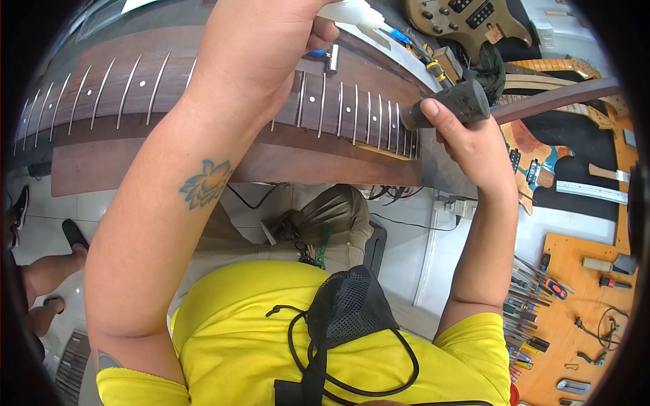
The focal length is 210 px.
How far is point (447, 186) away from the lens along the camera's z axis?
0.398m

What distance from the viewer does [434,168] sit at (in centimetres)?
36.3

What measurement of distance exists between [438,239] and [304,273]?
0.661m

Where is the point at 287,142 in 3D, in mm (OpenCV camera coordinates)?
(-37, -68, 191)

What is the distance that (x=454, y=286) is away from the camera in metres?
0.312

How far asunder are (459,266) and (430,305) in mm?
641

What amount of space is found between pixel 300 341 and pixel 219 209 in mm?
330

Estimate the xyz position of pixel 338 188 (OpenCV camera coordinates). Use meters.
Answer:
(0.041, -0.076, 0.641)

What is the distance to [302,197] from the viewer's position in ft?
3.453

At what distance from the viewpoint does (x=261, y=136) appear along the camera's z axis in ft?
0.578

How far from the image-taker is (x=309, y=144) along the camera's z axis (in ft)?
0.664

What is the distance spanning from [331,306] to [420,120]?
24.5 cm

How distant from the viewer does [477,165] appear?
0.168m

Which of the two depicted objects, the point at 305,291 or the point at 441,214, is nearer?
the point at 305,291

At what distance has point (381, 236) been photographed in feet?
3.326

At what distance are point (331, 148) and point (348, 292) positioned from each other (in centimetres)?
17.2

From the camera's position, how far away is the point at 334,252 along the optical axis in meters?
0.512

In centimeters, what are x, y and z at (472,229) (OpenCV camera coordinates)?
(21.3, 2.3, 24.7)

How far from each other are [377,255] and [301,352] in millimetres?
868
